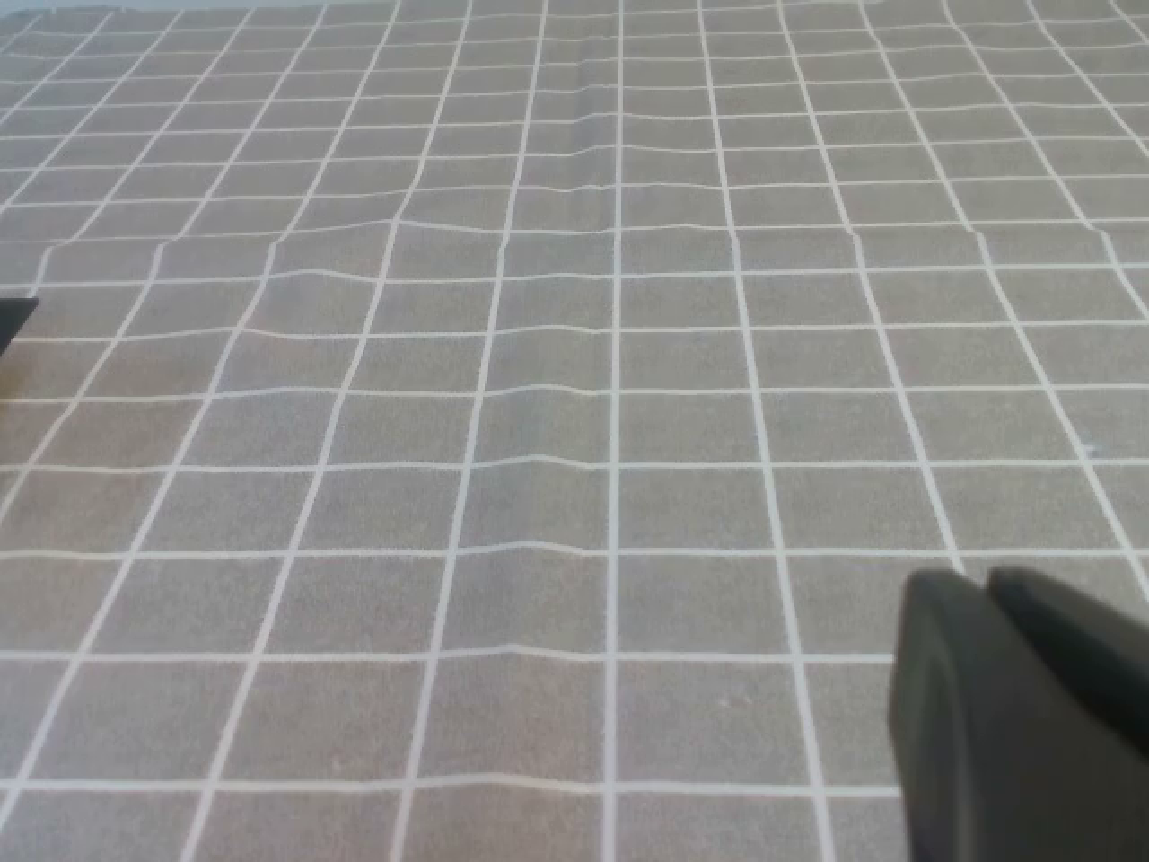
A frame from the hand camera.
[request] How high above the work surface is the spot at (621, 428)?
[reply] 0 mm
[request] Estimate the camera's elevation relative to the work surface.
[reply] 226 mm
